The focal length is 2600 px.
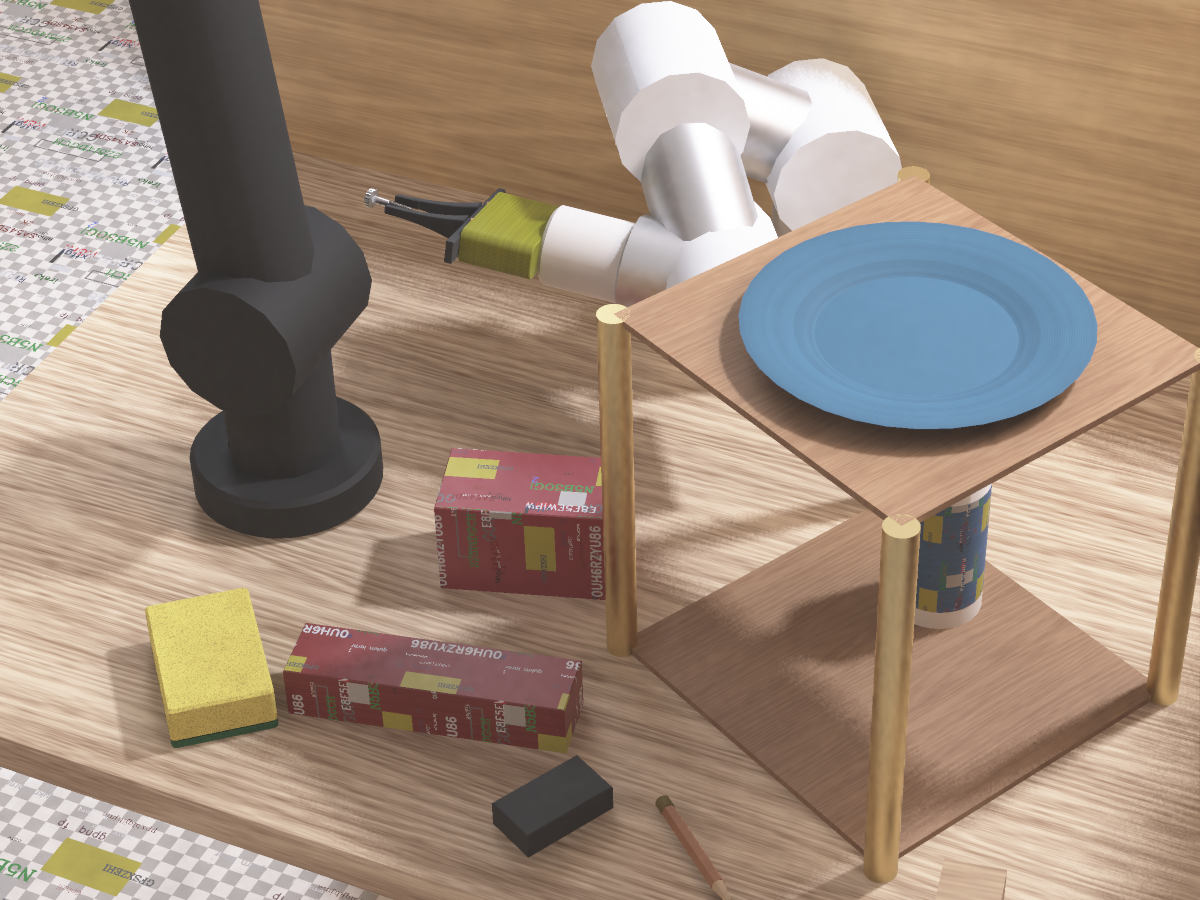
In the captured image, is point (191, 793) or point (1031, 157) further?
point (1031, 157)

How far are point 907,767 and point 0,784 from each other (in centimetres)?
157.6

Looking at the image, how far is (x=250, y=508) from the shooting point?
1.87 m

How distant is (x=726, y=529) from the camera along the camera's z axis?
1889 mm

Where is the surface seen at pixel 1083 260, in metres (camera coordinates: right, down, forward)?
(0.377, -0.148, 2.028)

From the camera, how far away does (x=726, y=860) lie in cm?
163.6

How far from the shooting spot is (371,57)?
2.21 metres

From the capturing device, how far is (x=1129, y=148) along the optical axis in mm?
1952

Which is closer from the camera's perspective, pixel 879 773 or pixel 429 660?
pixel 879 773

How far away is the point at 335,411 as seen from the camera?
190.2 centimetres

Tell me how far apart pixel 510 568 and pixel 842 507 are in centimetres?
25.7

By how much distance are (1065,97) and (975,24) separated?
0.09 metres

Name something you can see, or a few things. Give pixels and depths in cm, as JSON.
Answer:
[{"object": "bolt", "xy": [375, 199], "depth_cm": 191.6}, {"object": "box", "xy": [552, 805], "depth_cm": 164.9}]

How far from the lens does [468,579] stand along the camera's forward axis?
183.6cm

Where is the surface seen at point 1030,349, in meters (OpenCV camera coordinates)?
(0.260, -0.061, 1.567)

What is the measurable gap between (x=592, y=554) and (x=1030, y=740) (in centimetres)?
32.7

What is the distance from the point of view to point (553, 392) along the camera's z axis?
2.02 meters

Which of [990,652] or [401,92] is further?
[401,92]
